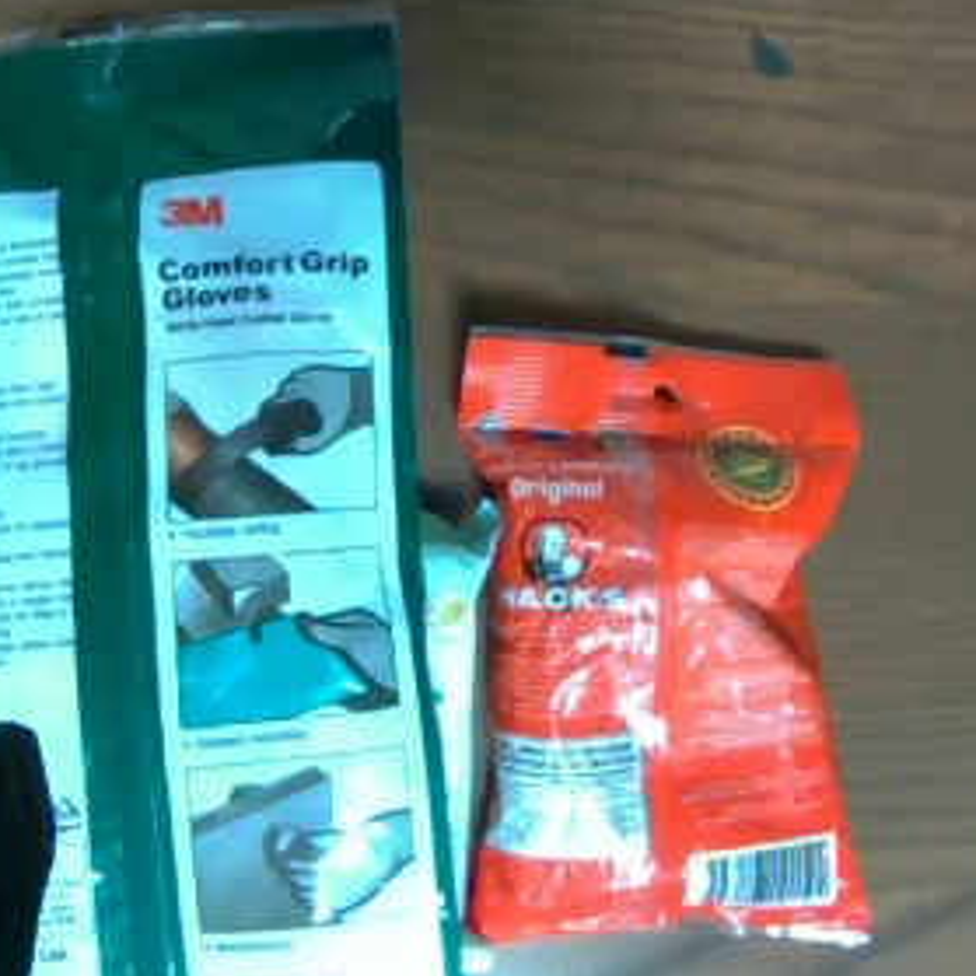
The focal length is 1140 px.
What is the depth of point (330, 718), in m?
0.264
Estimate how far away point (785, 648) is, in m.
0.309
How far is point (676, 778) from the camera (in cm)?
29.4
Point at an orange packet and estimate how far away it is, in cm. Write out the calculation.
Location: (666, 456)
Endpoints: (659, 344), (671, 921)
Size in pixels = √((671 - 659)² + (921 - 344)²) = 577 px
True size ≈ 15.3 cm
Depth = focal length · true size / size in pixels = 1140 · 15.3 / 577 = 30.2 cm
